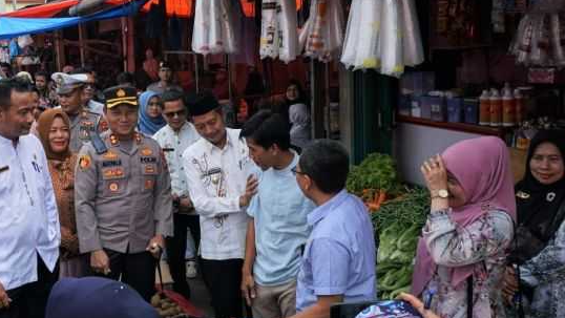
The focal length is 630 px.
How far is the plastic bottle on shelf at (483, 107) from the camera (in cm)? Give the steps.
Endpoints: (484, 90), (484, 125)
Physical size ≈ 27.2 cm
Apparent size = 125 - 90 = 35 px
Depth = focal length * physical size / apparent size = 630 * 27.2 / 35 = 489.6 cm
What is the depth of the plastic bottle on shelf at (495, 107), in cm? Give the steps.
Endpoints: (496, 88), (495, 126)
Physical size ≈ 28.4 cm
Apparent size = sqrt((496 - 495)^2 + (126 - 88)^2) = 38 px
Depth = focal length * physical size / apparent size = 630 * 28.4 / 38 = 470.8 cm
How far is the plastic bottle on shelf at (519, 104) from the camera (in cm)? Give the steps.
Endpoints: (518, 87), (519, 123)
Physical size ≈ 26.7 cm
Apparent size = sqrt((519 - 518)^2 + (123 - 87)^2) = 36 px
Depth = focal length * physical size / apparent size = 630 * 26.7 / 36 = 467.2 cm
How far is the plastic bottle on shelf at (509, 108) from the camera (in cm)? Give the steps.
Endpoints: (508, 85), (509, 126)
Physical size ≈ 30.5 cm
Apparent size = sqrt((509 - 508)^2 + (126 - 85)^2) = 41 px
Depth = focal length * physical size / apparent size = 630 * 30.5 / 41 = 468.7 cm
